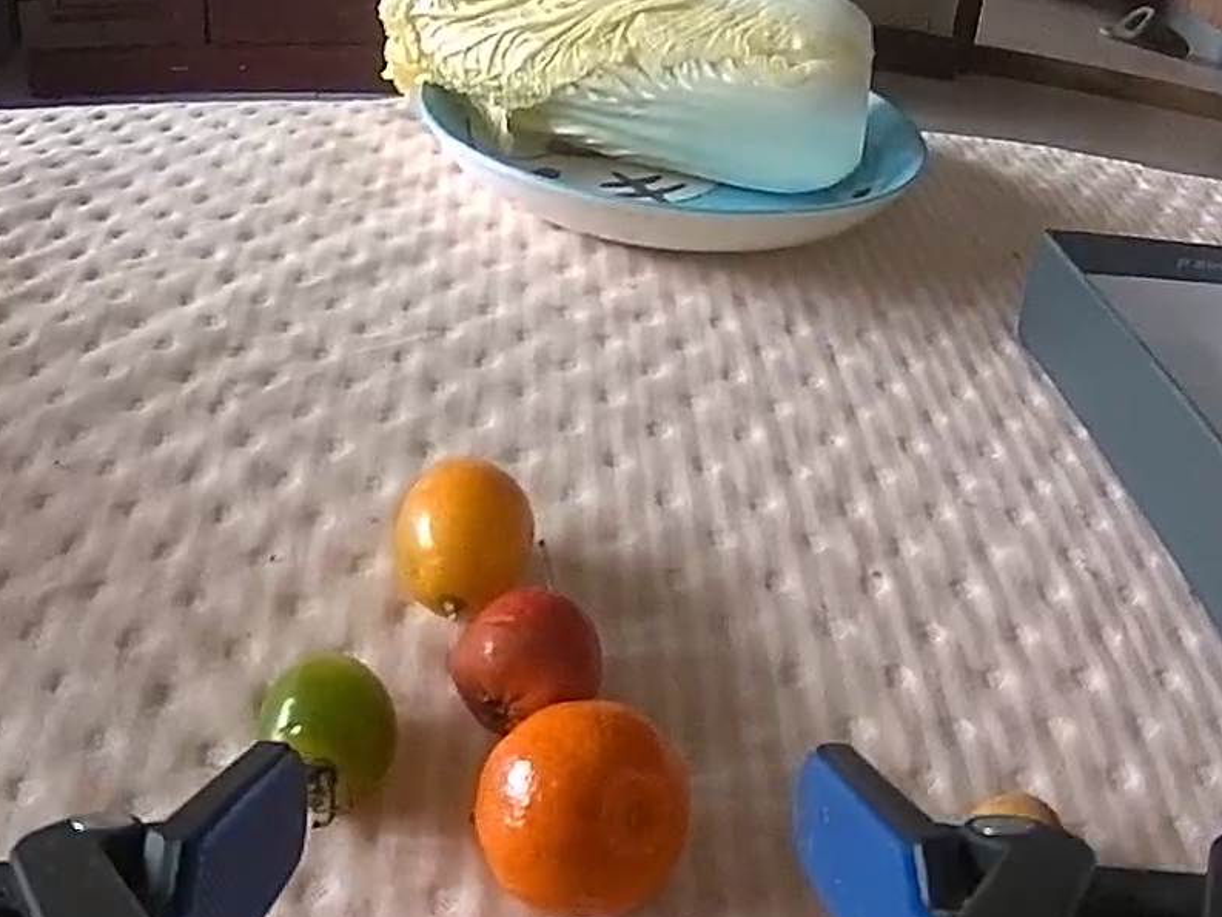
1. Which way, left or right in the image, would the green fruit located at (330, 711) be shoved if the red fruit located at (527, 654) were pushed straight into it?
Left
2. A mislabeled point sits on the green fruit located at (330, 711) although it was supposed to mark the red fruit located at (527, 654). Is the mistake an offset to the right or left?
Left
